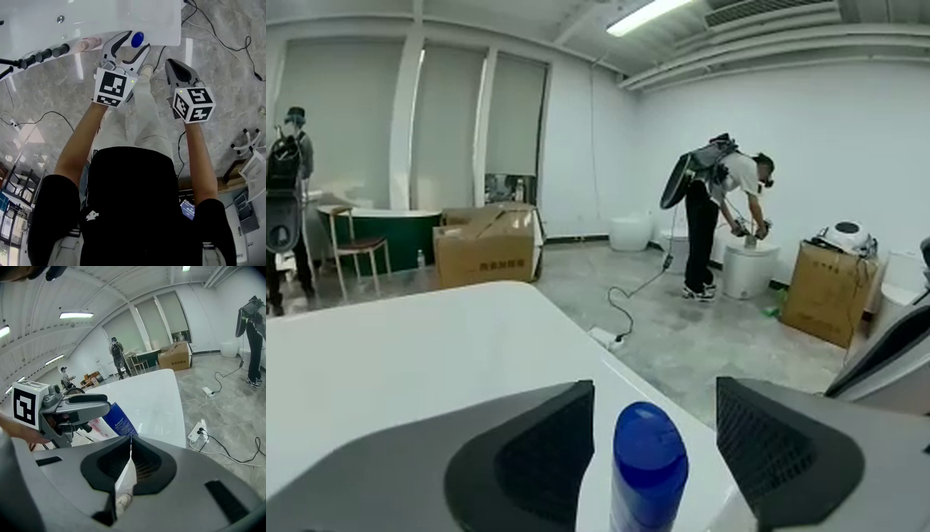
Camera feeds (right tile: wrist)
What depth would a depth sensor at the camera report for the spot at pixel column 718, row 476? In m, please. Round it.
Close to 0.2 m.
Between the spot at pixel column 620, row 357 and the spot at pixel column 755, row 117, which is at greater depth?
The more distant is the spot at pixel column 755, row 117.
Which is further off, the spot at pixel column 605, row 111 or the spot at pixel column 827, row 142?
The spot at pixel column 605, row 111 is deeper.
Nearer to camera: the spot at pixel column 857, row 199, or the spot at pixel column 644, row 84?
The spot at pixel column 857, row 199 is in front.
